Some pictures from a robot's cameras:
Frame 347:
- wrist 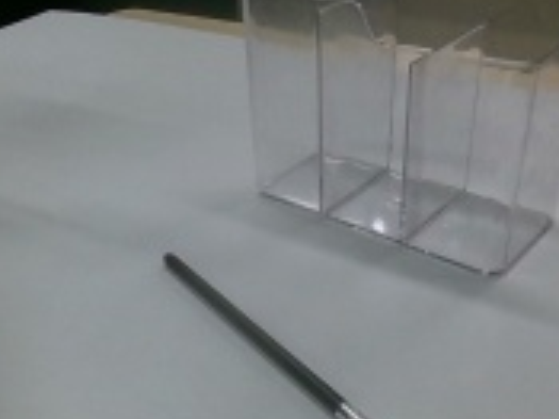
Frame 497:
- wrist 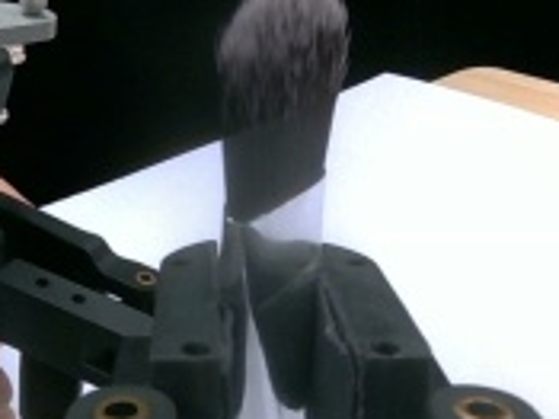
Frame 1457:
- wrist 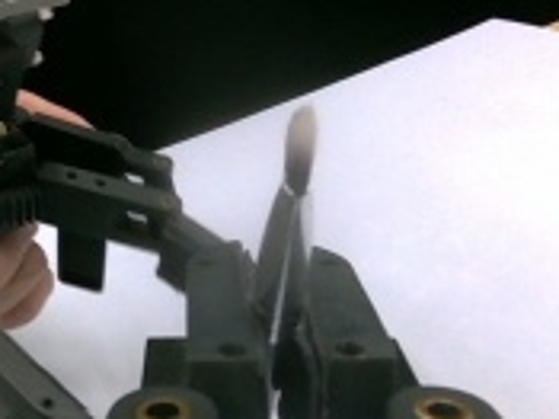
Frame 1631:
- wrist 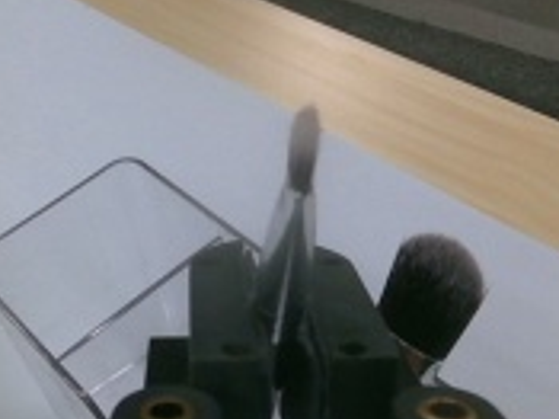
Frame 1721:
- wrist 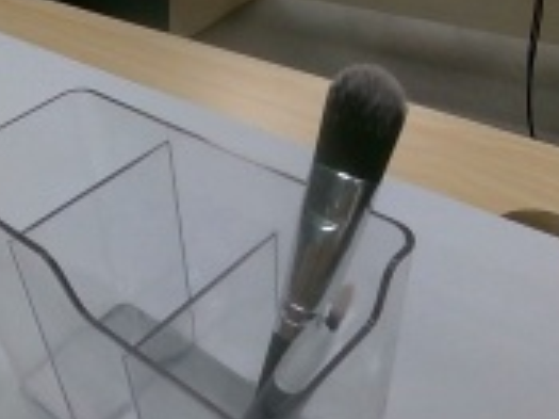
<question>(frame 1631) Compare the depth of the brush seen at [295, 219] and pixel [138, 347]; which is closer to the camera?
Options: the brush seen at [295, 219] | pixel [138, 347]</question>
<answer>the brush seen at [295, 219]</answer>
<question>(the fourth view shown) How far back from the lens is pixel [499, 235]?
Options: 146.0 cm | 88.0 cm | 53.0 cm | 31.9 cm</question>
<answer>31.9 cm</answer>
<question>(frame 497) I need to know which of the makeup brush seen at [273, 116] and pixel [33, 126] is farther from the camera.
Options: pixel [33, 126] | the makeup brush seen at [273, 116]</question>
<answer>pixel [33, 126]</answer>
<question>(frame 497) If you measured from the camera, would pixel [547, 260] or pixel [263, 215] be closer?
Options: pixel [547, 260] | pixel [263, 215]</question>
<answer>pixel [263, 215]</answer>
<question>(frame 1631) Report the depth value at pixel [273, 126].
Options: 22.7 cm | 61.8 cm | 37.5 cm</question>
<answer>37.5 cm</answer>
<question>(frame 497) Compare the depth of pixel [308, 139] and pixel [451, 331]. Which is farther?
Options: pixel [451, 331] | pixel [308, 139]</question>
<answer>pixel [451, 331]</answer>
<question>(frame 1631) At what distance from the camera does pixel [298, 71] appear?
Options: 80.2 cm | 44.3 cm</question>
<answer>44.3 cm</answer>
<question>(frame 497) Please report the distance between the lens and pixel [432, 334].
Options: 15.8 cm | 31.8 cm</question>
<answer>31.8 cm</answer>
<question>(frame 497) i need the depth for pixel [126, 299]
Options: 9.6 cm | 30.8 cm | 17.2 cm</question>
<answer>17.2 cm</answer>
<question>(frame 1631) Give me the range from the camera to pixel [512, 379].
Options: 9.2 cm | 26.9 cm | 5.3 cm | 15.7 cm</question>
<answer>26.9 cm</answer>
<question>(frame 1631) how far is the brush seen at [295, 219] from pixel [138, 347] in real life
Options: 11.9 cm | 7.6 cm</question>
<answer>11.9 cm</answer>
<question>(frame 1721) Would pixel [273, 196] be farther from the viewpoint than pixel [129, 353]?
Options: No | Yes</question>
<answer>Yes</answer>
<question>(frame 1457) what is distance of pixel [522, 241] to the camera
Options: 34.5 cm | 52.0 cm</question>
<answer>34.5 cm</answer>
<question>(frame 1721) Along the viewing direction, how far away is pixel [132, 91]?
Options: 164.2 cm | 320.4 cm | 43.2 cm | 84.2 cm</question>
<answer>43.2 cm</answer>
